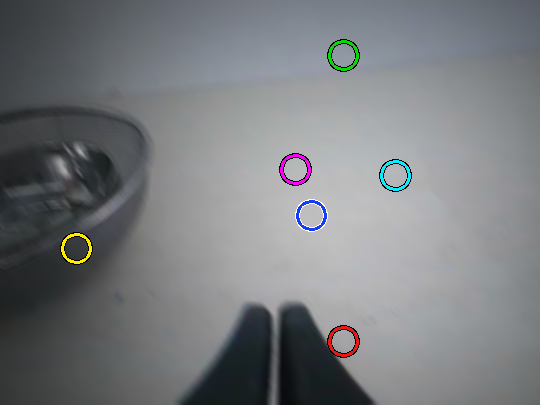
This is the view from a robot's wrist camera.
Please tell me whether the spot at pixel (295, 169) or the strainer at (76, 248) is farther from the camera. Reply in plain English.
The spot at pixel (295, 169) is further.
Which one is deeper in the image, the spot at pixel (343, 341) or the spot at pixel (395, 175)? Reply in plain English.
The spot at pixel (395, 175).
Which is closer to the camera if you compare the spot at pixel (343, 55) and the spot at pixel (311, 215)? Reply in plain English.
The spot at pixel (311, 215), by the look of it.
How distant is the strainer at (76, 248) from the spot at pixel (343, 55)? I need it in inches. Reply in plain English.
Best guess: 16.8 in.
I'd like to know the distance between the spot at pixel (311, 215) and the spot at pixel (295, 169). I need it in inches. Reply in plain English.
Estimated: 3.0 in.
